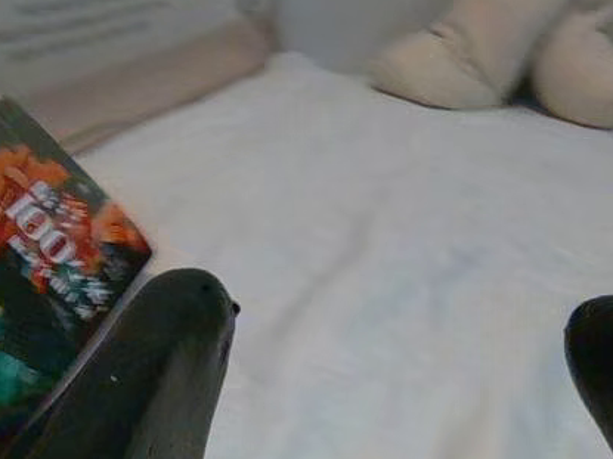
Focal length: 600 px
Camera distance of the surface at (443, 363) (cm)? About 38.5 centimeters
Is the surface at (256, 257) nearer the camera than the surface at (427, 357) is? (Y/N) N
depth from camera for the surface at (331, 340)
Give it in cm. About 39.9 centimeters
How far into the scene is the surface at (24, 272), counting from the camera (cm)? About 35.3 centimeters
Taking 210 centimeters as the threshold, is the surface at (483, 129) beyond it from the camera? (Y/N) N
